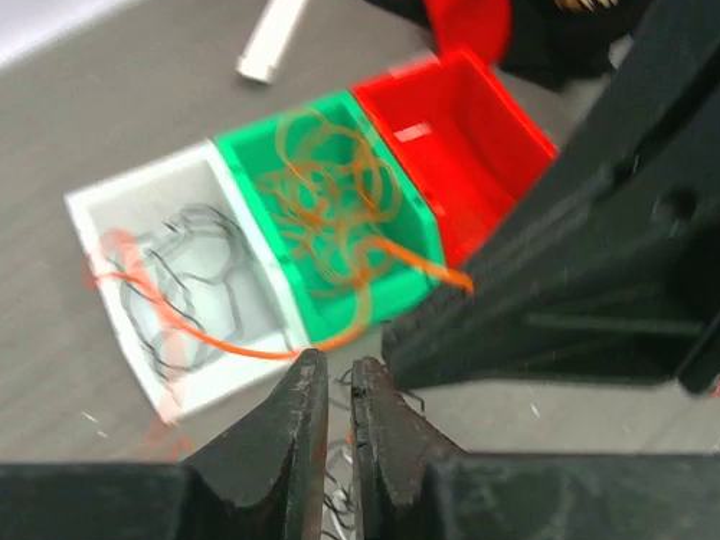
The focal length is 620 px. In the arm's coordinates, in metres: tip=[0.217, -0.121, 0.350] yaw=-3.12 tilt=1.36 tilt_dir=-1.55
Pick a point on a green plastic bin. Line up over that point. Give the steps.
Green plastic bin: pixel (402, 285)
Going straight down, the gripper lands at: (342, 531)
Offset right in the image ≈ 0.047 m
Offset up in the image ≈ 0.175 m
Image right, in the arm's axes = (cos(yaw), sin(yaw)) = (cos(-3.12), sin(-3.12)) = (-1.000, -0.022)
Image up, in the arm's axes = (-sin(yaw), cos(yaw)) = (0.022, -1.000)
Move = offset right × image right + offset up × image up = 0.047 × (-1.000, -0.022) + 0.175 × (0.022, -1.000) = (-0.043, -0.176) m
New position = tip + move = (0.217, -0.121) + (-0.043, -0.176) = (0.174, -0.297) m
Distance to move = √((-0.043)² + (-0.176)²) = 0.181 m
Lined up to begin with (within 0.02 m)? 0.181 ≥ 0.02, so no
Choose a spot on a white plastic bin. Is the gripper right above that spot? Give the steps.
White plastic bin: pixel (173, 202)
Going straight down, the gripper lands at: (342, 531)
Offset right in the image ≈ -0.140 m
Offset up in the image ≈ 0.248 m
Image right, in the arm's axes = (cos(yaw), sin(yaw)) = (cos(-3.12), sin(-3.12)) = (-1.000, -0.022)
Image up, in the arm's axes = (-sin(yaw), cos(yaw)) = (0.022, -1.000)
Move = offset right × image right + offset up × image up = -0.140 × (-1.000, -0.022) + 0.248 × (0.022, -1.000) = (0.145, -0.245) m
New position = tip + move = (0.217, -0.121) + (0.145, -0.245) = (0.362, -0.366) m
Distance to move = √(0.145² + (-0.245)²) = 0.285 m
Lined up (within 0.02 m)? 0.285 ≥ 0.02, so no
